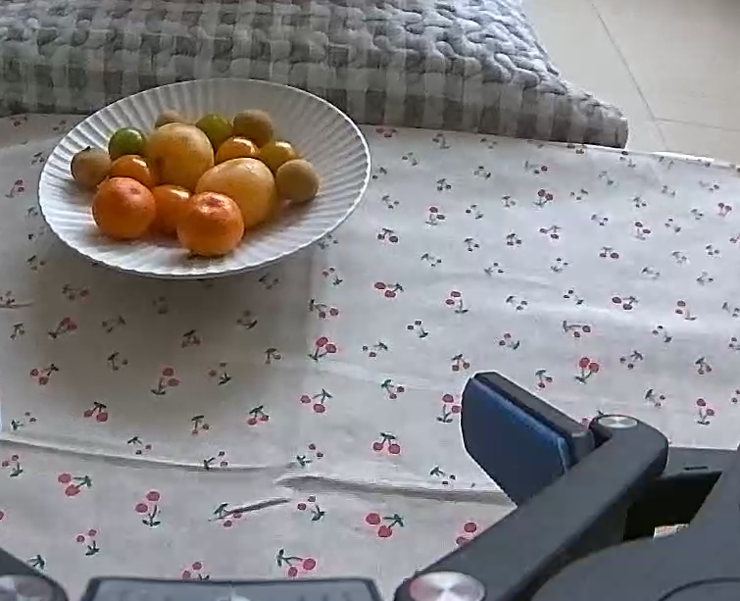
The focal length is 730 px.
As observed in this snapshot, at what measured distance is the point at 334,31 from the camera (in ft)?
1.812

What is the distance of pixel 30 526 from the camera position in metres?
0.310

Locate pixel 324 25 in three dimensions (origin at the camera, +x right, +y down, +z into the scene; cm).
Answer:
(-3.2, -21.9, 55.4)

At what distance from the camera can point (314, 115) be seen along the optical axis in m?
0.499

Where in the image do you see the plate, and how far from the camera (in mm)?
(339, 174), 459 mm

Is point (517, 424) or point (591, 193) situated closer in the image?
point (517, 424)

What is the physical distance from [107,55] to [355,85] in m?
0.202

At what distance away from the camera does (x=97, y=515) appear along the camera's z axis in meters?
0.321

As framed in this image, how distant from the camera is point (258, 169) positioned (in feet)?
1.432

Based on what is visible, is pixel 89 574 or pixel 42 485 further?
pixel 42 485

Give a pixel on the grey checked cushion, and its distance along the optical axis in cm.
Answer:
(236, 36), 54.4 cm

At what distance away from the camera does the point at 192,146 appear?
45.1 centimetres

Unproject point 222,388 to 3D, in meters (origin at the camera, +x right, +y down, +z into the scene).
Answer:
(-0.077, 0.047, 0.380)

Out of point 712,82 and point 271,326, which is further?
point 712,82

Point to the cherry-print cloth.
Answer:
[579, 291]

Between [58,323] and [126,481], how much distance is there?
0.395 ft

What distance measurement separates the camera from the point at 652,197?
20.68 inches

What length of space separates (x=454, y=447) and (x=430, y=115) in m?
0.286

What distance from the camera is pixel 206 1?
1.875ft

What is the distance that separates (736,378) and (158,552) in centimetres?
33.9

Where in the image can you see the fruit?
(197,183)
